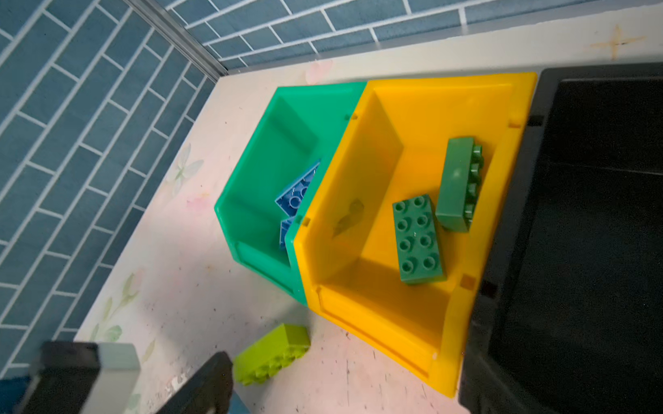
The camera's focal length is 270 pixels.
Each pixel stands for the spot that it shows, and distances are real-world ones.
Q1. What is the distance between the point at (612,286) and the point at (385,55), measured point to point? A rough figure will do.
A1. 32 cm

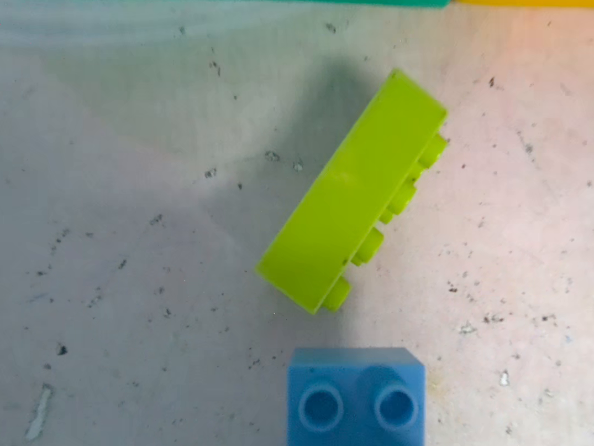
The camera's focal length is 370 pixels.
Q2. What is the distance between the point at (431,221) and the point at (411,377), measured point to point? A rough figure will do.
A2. 7 cm

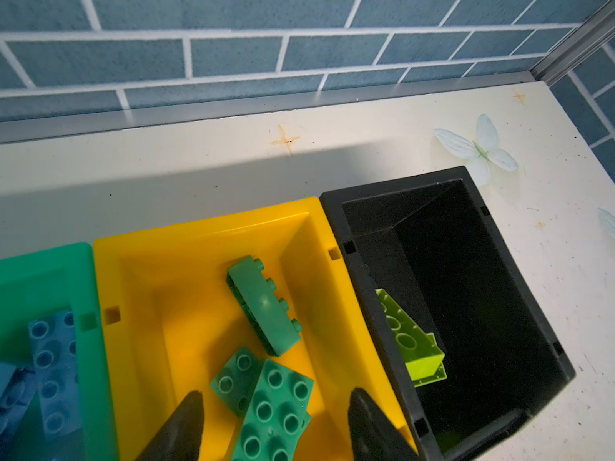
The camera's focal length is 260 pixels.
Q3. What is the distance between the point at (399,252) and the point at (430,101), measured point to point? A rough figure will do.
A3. 21 cm

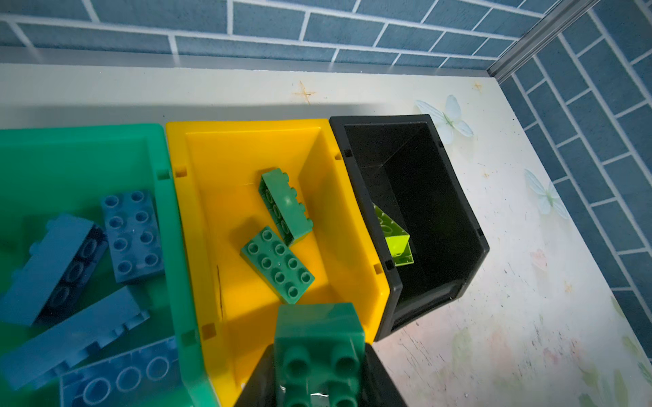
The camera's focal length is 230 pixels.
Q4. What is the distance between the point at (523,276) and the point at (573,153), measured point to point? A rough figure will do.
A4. 31 cm

